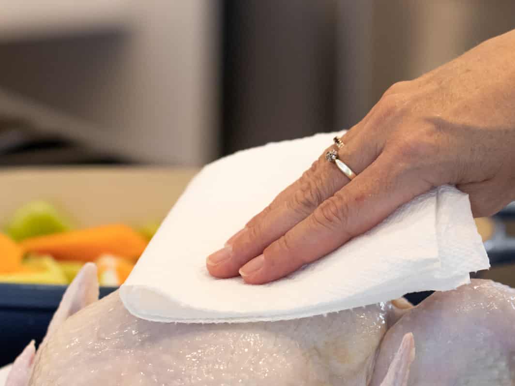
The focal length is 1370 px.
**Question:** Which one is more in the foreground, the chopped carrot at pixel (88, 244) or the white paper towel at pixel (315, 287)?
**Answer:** white paper towel

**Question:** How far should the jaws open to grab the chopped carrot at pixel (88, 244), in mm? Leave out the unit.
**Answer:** 25

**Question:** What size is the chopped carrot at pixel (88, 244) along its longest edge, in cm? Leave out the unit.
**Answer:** 9.7

